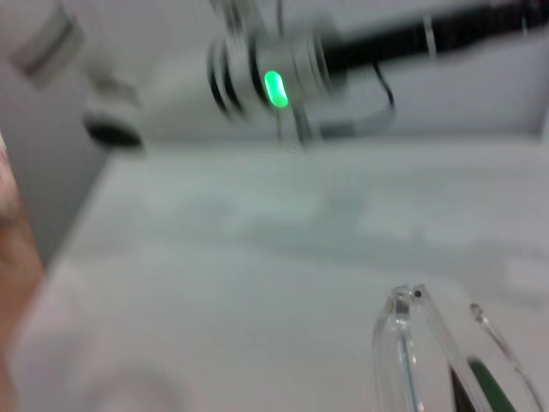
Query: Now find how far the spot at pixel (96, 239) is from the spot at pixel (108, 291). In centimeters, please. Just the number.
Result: 7.7
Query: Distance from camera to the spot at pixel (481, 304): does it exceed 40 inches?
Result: no
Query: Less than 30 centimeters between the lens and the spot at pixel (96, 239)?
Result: no
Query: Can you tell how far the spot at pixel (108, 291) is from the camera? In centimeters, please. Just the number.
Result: 43.9
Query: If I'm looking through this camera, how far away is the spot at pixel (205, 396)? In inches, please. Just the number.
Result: 14.0
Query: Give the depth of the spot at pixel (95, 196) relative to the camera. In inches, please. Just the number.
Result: 21.9
